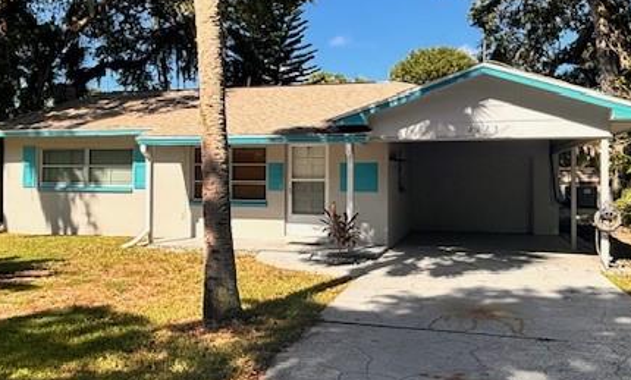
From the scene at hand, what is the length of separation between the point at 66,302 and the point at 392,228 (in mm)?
7720

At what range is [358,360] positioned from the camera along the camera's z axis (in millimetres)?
5582

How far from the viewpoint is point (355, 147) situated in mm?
13361

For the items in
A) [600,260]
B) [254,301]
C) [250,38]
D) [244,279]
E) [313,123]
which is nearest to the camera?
[254,301]

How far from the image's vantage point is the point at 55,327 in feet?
21.3

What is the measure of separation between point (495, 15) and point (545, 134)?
15.8 metres

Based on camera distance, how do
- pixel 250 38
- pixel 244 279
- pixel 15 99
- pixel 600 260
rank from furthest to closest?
pixel 250 38, pixel 15 99, pixel 600 260, pixel 244 279

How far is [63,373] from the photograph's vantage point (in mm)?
5001

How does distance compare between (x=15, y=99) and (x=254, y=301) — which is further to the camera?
(x=15, y=99)

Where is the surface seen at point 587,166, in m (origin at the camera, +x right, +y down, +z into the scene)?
(10.56, -0.90, 24.40)

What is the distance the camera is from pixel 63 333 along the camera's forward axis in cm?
626

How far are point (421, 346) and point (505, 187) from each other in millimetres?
11559

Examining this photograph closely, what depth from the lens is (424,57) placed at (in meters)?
43.3

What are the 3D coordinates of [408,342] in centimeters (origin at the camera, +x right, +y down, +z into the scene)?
(93, 153, 618)

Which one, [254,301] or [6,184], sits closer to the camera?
[254,301]

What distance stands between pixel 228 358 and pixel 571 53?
2512 cm

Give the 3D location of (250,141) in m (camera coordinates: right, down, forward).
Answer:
(-1.41, -1.04, 13.15)

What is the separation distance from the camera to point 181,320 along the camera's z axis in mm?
6795

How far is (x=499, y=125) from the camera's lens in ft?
36.8

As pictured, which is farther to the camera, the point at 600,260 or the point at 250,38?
the point at 250,38

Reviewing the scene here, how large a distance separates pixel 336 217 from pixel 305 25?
26.7 m

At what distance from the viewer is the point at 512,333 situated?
21.5 ft

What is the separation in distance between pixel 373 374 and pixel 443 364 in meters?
0.71
